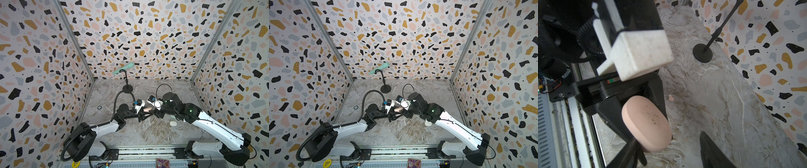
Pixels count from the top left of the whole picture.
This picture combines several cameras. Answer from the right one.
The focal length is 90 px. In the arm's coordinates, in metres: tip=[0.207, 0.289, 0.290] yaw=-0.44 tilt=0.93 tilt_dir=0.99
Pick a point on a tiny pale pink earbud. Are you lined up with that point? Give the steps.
Tiny pale pink earbud: at (670, 98)
Spot straight below the gripper: (668, 136)
Gap right in the picture ≈ 0.056 m
Gap up in the picture ≈ 0.120 m
Picture right, in the arm's axes = (cos(yaw), sin(yaw)) = (cos(-0.44), sin(-0.44)) = (0.905, -0.426)
Picture up, in the arm's axes = (-sin(yaw), cos(yaw)) = (0.426, 0.905)
Move = gap right × picture right + gap up × picture up = 0.056 × (0.905, -0.426) + 0.120 × (0.426, 0.905) = (0.102, 0.085) m
Goal = tip + move = (0.207, 0.289) + (0.102, 0.085) = (0.309, 0.374) m
Length of the move = √(0.102² + 0.085²) = 0.133 m
Lined up (within 0.02 m)? 0.133 ≥ 0.02, so no
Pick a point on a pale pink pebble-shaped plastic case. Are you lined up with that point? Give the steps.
Pale pink pebble-shaped plastic case: at (645, 125)
Spot straight below the gripper: (668, 136)
Gap right in the picture ≈ -0.024 m
Gap up in the picture ≈ 0.010 m
Picture right, in the arm's axes = (cos(yaw), sin(yaw)) = (cos(-0.44), sin(-0.44)) = (0.905, -0.426)
Picture up, in the arm's axes = (-sin(yaw), cos(yaw)) = (0.426, 0.905)
Move = gap right × picture right + gap up × picture up = -0.024 × (0.905, -0.426) + 0.010 × (0.426, 0.905) = (-0.017, 0.019) m
Goal = tip + move = (0.207, 0.289) + (-0.017, 0.019) = (0.190, 0.308) m
Length of the move = √((-0.017)² + 0.019²) = 0.025 m
Lined up (within 0.02 m)? 0.025 ≥ 0.02, so no
